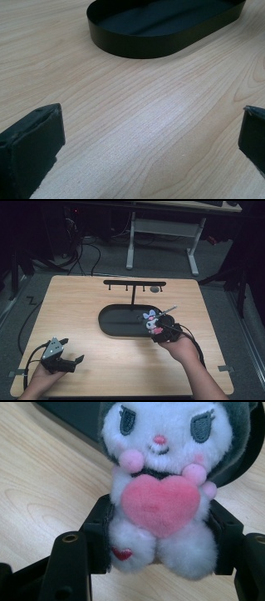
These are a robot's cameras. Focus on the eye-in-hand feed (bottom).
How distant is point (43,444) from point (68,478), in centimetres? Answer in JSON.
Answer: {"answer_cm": 5.0}
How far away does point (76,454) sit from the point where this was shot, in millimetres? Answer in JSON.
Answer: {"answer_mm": 207}
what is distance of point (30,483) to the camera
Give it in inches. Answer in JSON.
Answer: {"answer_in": 8.0}
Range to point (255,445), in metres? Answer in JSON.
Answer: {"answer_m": 0.178}
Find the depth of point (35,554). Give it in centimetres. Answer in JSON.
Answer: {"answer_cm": 19.0}
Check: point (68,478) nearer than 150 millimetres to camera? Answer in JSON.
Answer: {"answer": false}
